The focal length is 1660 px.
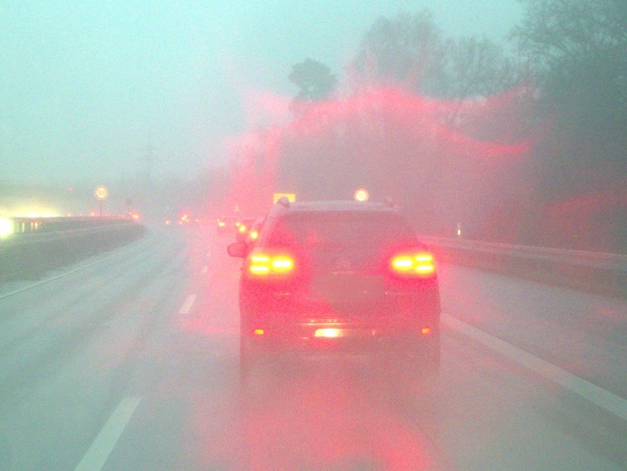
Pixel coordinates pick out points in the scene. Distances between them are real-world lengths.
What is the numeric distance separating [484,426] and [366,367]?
1081mm

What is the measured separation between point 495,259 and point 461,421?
134cm

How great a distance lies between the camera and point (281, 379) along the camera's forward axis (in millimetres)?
13615

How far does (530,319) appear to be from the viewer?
1367cm

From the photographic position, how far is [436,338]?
13.7 metres

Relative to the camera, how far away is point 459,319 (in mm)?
13761

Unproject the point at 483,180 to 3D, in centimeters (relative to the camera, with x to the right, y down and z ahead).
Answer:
(139, -44, 1361)

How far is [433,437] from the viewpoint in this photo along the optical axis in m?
13.6

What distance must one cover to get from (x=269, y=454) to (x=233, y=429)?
1.23 feet

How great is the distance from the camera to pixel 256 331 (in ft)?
44.8

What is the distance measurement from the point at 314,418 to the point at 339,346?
62 cm

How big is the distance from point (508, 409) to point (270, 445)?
1968 millimetres

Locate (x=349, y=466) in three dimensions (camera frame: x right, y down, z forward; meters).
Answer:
(0.30, 1.86, 13.48)

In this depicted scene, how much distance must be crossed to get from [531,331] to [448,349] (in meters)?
0.69

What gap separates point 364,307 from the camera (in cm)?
1360

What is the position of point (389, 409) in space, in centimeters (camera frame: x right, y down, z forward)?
(62, 141, 1360)

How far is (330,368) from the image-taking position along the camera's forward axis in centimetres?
1358

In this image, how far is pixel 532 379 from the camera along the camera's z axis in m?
13.5
